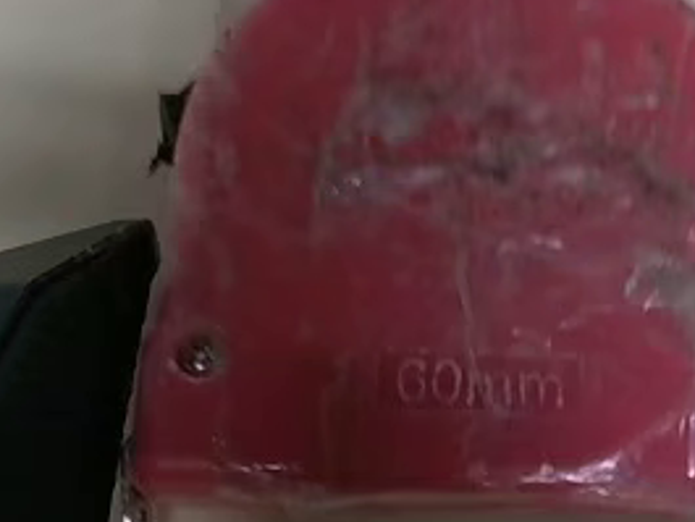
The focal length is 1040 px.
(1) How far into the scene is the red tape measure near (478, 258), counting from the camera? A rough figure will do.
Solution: 3 in
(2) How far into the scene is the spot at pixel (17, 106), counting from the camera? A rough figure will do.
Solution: 4 in
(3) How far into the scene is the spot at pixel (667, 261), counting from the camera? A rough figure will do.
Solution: 3 in
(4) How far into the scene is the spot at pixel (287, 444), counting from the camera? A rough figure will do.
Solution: 3 in
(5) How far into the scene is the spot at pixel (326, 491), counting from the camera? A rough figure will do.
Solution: 3 in
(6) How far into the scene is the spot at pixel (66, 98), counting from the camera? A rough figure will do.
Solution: 4 in
